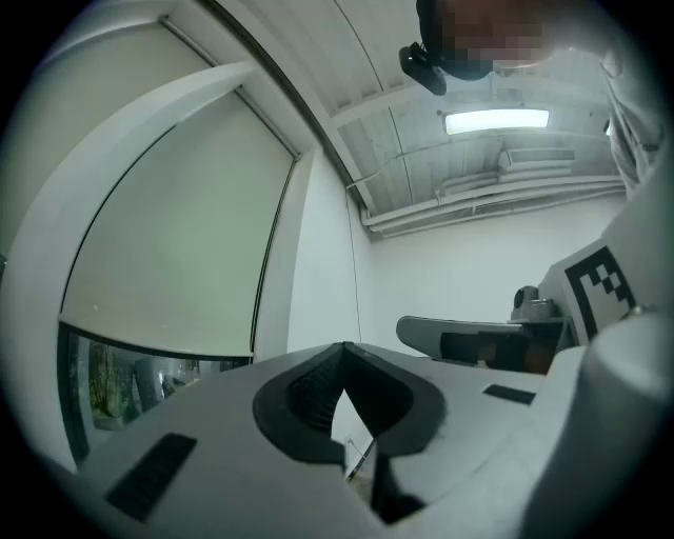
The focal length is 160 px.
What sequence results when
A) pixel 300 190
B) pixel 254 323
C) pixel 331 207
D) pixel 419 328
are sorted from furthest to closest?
1. pixel 331 207
2. pixel 300 190
3. pixel 254 323
4. pixel 419 328

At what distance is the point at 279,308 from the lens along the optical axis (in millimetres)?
648

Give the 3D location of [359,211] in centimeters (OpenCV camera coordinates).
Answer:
(26.7, -73.6, 198.3)

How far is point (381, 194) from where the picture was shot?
189.6 centimetres

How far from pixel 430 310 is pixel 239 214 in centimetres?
193.5

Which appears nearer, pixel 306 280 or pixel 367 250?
pixel 306 280

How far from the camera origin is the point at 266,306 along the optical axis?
0.694 meters

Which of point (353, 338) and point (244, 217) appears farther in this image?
point (353, 338)

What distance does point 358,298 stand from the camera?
136.9 centimetres

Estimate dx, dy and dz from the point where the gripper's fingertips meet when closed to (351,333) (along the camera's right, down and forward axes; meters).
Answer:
(0.081, 0.423, 0.995)

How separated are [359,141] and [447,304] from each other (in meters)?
1.950

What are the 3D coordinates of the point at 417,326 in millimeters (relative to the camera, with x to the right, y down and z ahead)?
(67, 50, 123)

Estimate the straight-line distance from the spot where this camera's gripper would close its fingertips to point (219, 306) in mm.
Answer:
647

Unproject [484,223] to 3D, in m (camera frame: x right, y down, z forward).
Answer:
(1.906, -0.577, 1.608)

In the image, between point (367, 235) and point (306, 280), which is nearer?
point (306, 280)

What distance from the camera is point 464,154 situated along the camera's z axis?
4.077ft

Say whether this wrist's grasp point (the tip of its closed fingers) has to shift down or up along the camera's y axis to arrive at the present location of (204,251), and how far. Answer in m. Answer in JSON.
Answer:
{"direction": "up", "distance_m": 0.118}

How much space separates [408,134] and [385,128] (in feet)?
0.747

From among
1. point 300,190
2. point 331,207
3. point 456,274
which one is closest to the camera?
point 300,190

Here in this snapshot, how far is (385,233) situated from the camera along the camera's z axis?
84.22 inches

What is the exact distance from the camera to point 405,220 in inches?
71.38

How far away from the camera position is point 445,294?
1604 mm

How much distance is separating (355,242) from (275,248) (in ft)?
3.022

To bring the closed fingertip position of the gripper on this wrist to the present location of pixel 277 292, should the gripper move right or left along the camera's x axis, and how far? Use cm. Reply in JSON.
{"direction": "left", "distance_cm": 28.7}

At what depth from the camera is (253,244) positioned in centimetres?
73.4

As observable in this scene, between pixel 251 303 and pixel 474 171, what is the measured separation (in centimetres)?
253.2

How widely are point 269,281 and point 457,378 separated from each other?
0.803 metres
